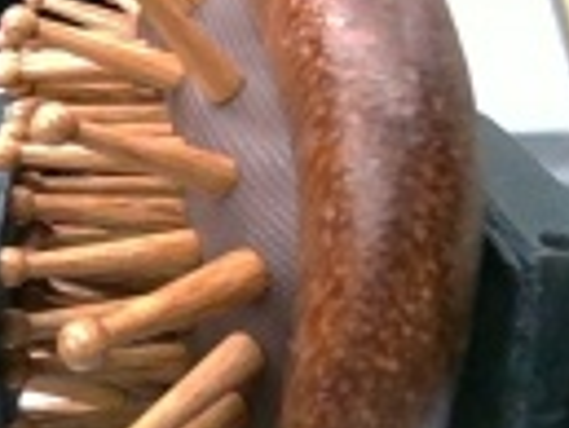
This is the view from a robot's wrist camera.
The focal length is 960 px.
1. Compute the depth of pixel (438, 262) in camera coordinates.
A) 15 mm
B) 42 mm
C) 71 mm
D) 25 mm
C) 71 mm
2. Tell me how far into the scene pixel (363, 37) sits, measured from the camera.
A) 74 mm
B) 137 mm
A) 74 mm
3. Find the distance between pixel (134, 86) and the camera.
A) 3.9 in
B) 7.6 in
A) 3.9 in
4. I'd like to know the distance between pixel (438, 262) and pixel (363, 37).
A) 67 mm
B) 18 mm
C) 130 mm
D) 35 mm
B) 18 mm
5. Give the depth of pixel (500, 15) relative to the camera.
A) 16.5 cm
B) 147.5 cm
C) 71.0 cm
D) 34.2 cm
B) 147.5 cm
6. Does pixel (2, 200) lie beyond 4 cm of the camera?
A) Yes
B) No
A) Yes
